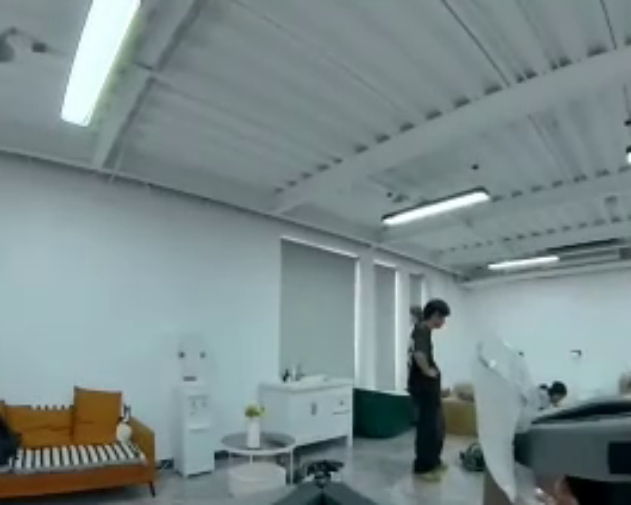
closer one? the surface at (555,244) / the surface at (167,241) the surface at (167,241)
Need the closer of the surface at (325,115) and the surface at (208,1) to the camera. the surface at (208,1)
Need the farther of the surface at (563,329) and the surface at (132,3) from the camera. the surface at (563,329)
